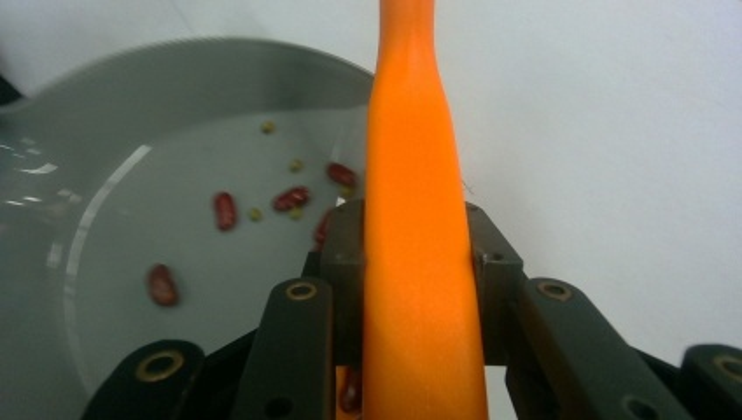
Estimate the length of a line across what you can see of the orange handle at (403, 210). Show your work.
Physical size ≈ 2.2 cm
Endpoints: (366, 212), (464, 208)
Size in pixels = √((464 − 366)² + (212 − 208)²) = 98 px
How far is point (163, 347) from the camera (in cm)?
6.0
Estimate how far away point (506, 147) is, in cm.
18.1
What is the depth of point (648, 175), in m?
0.176
